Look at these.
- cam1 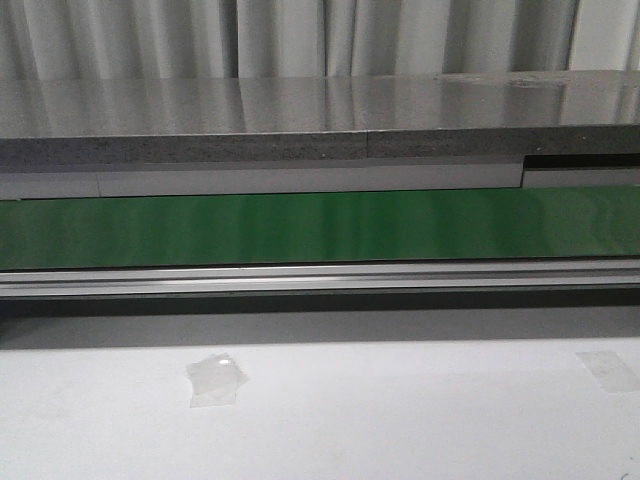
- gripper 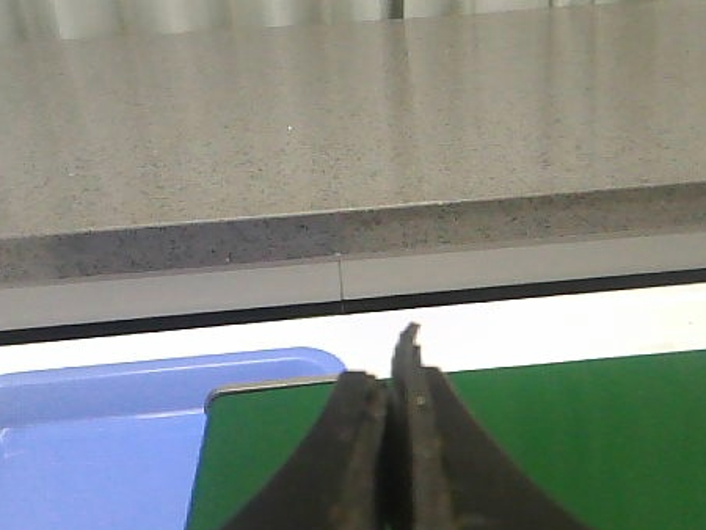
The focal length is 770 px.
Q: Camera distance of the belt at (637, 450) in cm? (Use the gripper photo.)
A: 37.5 cm
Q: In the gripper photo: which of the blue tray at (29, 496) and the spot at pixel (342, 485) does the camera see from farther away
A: the blue tray at (29, 496)
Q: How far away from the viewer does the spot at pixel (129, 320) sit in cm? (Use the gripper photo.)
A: 62.8 cm
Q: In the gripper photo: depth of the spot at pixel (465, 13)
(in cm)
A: 115.3 cm
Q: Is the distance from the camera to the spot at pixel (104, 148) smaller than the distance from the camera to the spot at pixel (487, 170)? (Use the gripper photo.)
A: nope
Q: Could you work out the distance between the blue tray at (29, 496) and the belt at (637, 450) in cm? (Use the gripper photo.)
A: 35.0 cm
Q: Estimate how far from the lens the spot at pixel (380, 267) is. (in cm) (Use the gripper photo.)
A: 60.8 cm
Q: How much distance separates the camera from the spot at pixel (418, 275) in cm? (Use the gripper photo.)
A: 61.4 cm
